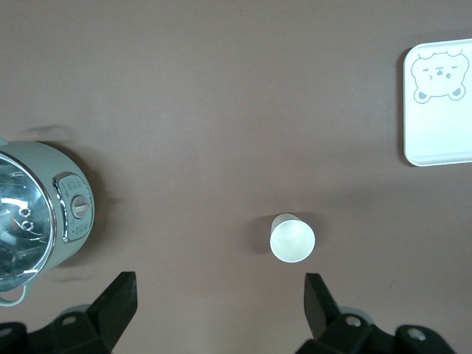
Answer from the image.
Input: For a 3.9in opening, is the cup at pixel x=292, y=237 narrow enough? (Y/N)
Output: Y
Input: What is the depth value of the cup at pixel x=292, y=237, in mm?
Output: 501
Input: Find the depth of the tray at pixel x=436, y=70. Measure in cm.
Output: 51.9
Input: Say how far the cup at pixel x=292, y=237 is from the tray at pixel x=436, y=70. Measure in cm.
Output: 40.5
